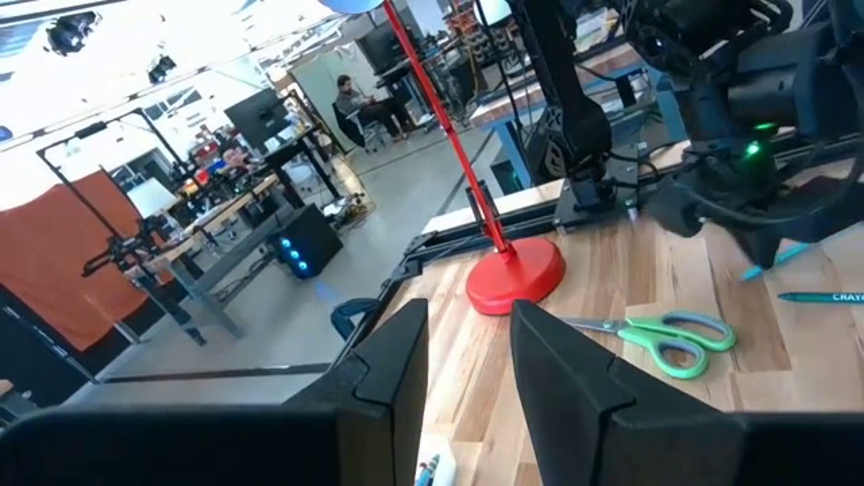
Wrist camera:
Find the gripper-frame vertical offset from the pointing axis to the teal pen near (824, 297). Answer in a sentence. The TCP, moving up or down in the end effector's frame to center on the teal pen near (824, 297), needs to go 121 mm down.
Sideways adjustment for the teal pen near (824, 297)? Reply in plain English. 341 mm right to line up with the teal pen near (824, 297).
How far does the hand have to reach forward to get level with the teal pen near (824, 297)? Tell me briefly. Around 257 mm to go.
